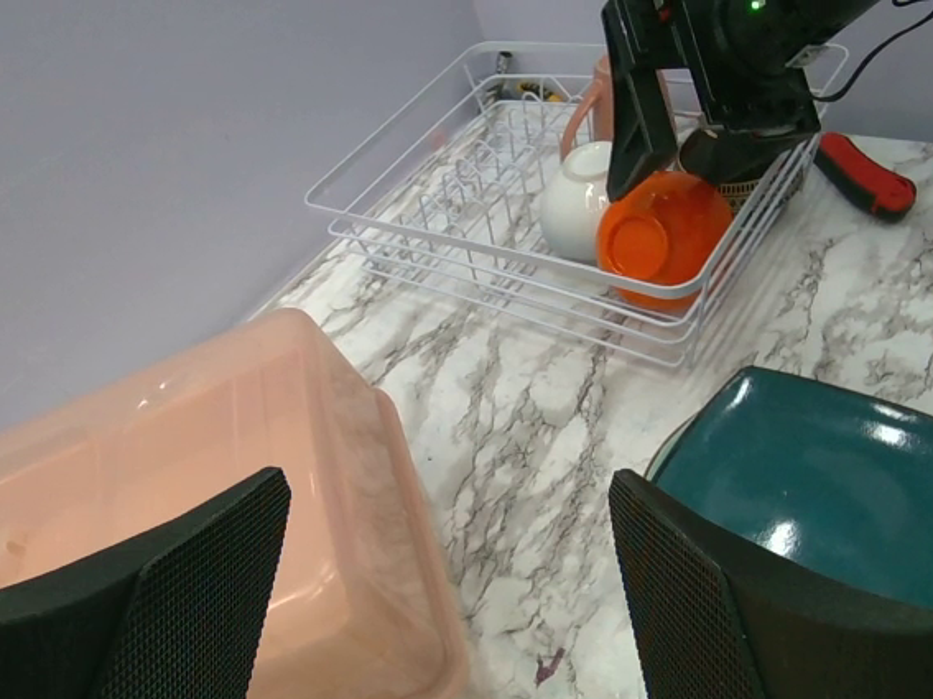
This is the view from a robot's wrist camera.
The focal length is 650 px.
The along-axis distance from the fingertips to the orange bowl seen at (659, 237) works out to 31 centimeters.
To be in line with the orange bowl, the fingertips should slide 14 centimeters right.
